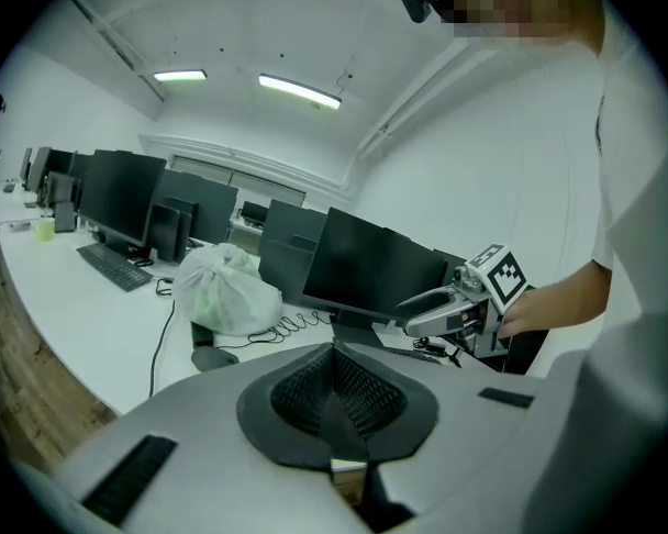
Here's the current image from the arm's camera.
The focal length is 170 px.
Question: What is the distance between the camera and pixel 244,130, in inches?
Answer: 93.6 inches

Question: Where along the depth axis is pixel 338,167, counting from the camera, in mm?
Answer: 2881 millimetres

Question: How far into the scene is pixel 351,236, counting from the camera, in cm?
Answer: 55.0 centimetres

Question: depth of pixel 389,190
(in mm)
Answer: 2089 millimetres

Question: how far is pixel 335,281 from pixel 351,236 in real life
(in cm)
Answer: 16.2 centimetres

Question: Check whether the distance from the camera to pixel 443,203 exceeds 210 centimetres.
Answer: Nope

